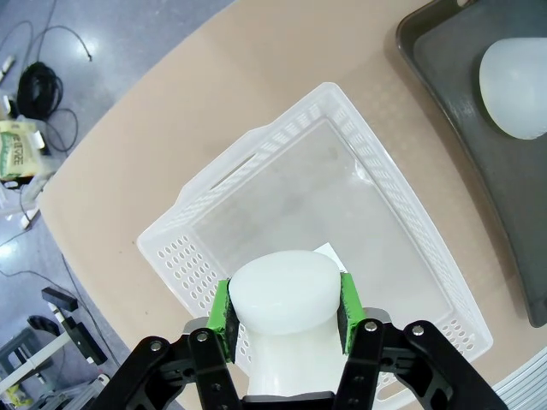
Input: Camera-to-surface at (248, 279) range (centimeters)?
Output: 13.7
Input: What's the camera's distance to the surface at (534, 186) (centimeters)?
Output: 25.6
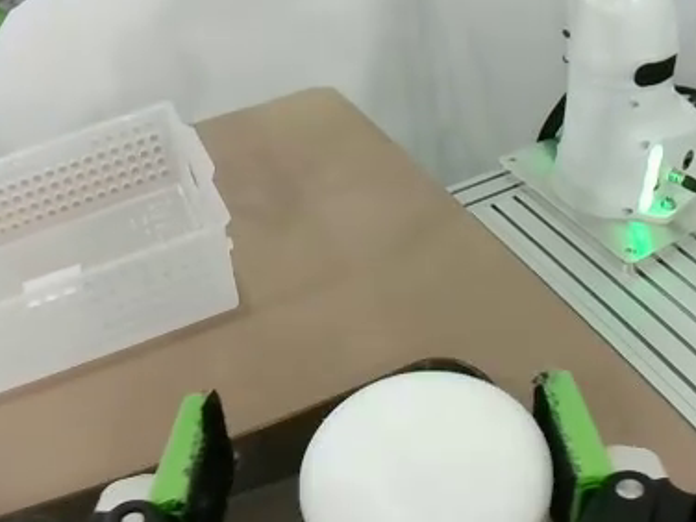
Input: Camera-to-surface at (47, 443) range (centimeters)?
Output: 36.4
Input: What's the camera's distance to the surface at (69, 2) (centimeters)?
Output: 102.9
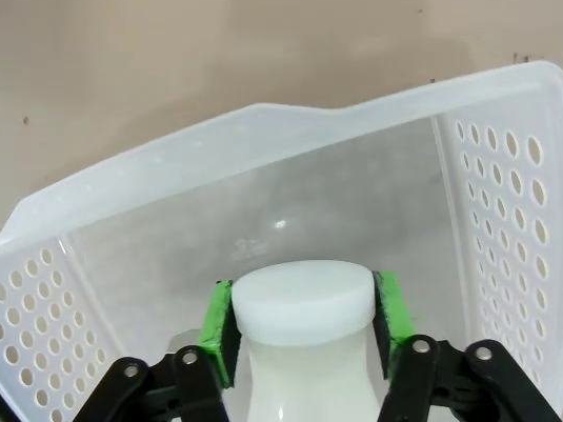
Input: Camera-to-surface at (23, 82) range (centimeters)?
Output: 14.9
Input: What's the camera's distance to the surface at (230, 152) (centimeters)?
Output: 8.2
